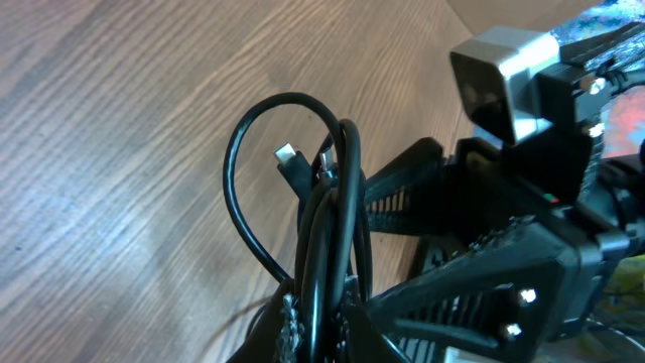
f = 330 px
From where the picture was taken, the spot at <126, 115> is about 12.3 inches away.
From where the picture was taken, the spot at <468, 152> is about 7.7 inches away.
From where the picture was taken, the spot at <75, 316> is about 10.0 inches away.
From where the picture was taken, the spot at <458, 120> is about 25.7 inches away.
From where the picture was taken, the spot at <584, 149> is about 5.1 inches away.
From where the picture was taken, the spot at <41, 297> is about 9.7 inches away.
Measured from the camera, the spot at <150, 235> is 11.8 inches away.
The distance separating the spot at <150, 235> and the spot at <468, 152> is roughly 10.8 inches.
